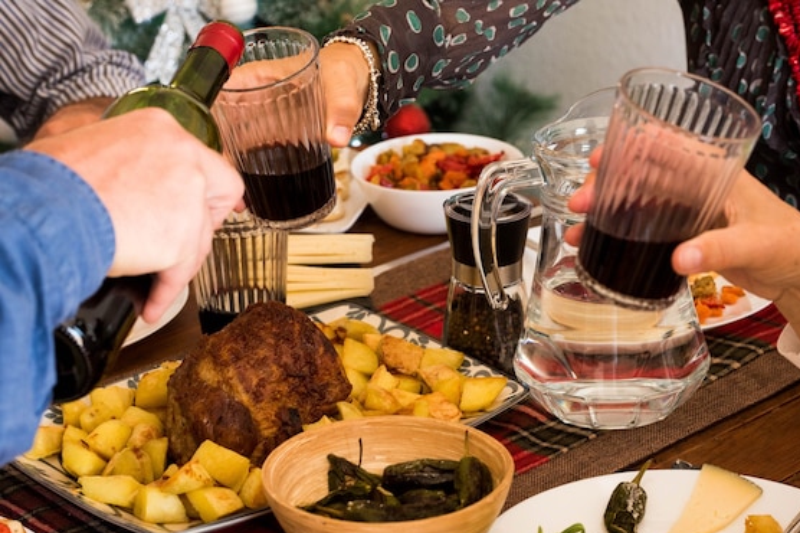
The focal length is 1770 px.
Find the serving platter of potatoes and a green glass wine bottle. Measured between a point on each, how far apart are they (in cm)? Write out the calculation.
Serving platter of potatoes: pixel (219, 477), depth ≈ 127.1 cm
Green glass wine bottle: pixel (131, 293), depth ≈ 106.8 cm
Difference across the image ≈ 13.4 cm
Depth difference = 127.1 − 106.8 = 20.3 cm
Total distance = √(difference across the image² + depth difference²) = √(13.4² + 20.3²) = 24.3 cm
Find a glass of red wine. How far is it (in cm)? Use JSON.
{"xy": [661, 180], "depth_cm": 107.6}
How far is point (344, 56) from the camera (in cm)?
153.4
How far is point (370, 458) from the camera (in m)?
1.267
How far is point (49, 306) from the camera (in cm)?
97.3
